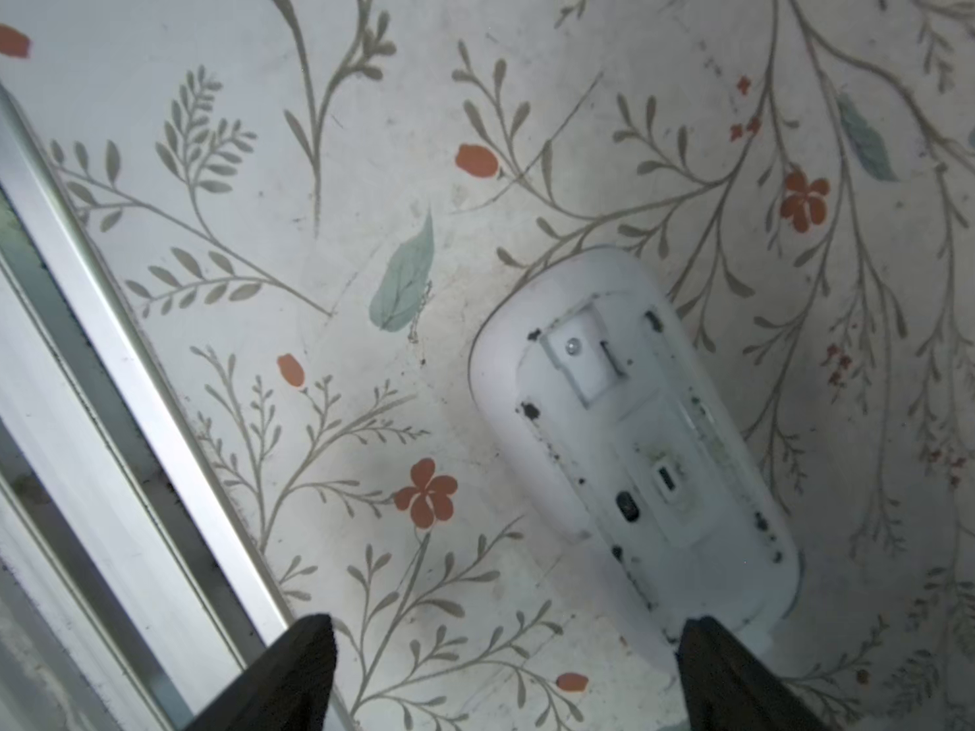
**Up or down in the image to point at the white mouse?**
Up.

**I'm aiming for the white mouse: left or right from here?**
Right.

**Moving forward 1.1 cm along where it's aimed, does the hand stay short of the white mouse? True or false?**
True.

